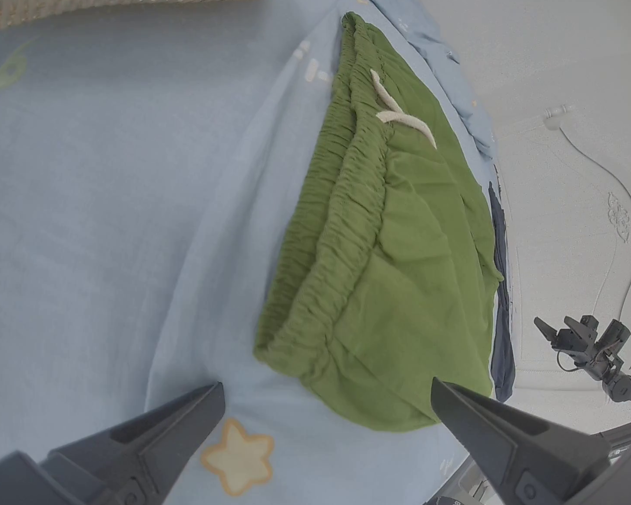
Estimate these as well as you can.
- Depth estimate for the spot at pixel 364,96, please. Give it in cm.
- The spot at pixel 364,96 sits about 14.3 cm away.
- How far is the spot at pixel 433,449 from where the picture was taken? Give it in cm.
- 17.4 cm, roughly.
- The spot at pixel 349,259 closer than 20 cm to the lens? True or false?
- True.
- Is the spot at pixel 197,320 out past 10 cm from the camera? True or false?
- False.
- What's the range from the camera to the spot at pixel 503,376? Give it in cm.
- It's 42.2 cm away.
